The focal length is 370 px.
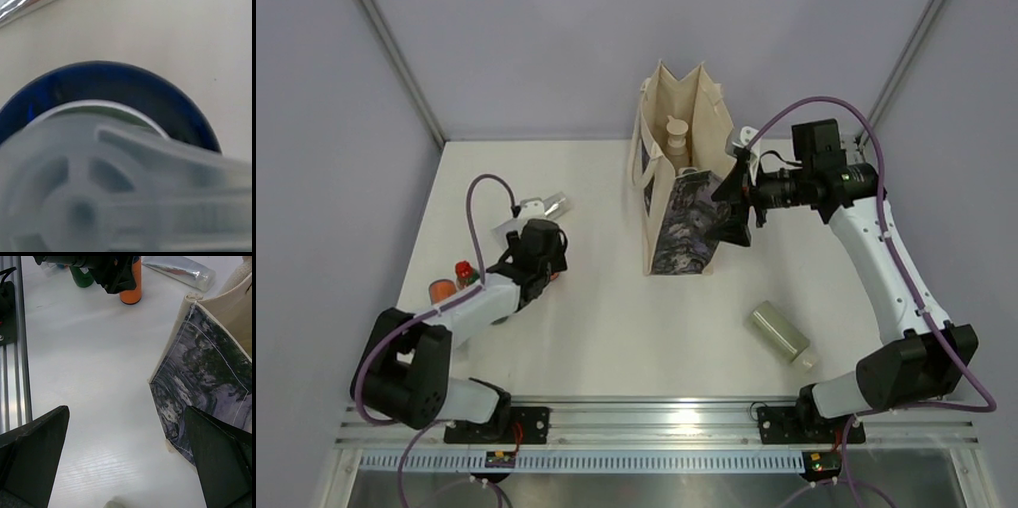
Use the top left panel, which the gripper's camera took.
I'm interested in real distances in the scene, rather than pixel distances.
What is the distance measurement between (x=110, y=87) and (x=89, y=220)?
4.4 cm

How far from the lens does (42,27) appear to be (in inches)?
8.58

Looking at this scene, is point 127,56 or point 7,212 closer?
point 7,212

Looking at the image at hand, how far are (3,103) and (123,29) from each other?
0.08m

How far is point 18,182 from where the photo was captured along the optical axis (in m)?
0.07

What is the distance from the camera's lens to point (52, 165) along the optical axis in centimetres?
7.3

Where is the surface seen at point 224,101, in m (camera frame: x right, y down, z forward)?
(0.056, -0.014, 0.215)

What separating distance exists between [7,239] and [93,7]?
0.18m

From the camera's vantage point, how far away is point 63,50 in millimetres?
217

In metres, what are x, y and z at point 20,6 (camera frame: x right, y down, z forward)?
(-0.060, -0.068, 0.210)

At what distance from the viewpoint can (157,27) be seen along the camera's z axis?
0.717 feet

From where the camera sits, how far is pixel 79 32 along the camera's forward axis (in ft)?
0.71

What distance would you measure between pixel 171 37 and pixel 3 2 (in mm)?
99

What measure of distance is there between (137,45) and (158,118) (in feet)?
0.42

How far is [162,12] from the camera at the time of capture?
0.22 meters

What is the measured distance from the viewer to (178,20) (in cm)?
21.9

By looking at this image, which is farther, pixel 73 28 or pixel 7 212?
pixel 73 28

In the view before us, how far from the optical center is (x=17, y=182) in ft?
0.23

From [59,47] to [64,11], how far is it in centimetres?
2.2

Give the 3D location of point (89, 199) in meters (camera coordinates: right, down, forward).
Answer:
(-0.007, 0.014, 0.070)
